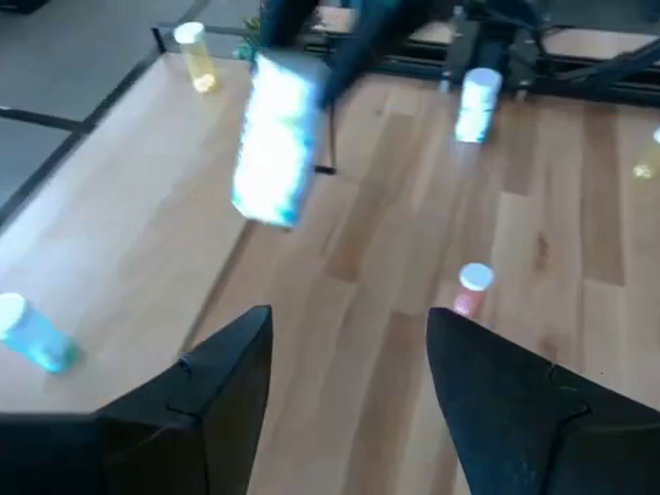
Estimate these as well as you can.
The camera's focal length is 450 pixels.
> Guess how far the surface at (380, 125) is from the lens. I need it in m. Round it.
roughly 0.62m
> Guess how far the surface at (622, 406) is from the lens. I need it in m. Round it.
roughly 0.06m
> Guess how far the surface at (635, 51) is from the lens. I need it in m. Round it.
roughly 0.57m
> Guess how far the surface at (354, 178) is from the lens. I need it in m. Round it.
roughly 0.57m
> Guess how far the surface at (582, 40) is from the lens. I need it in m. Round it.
roughly 0.66m
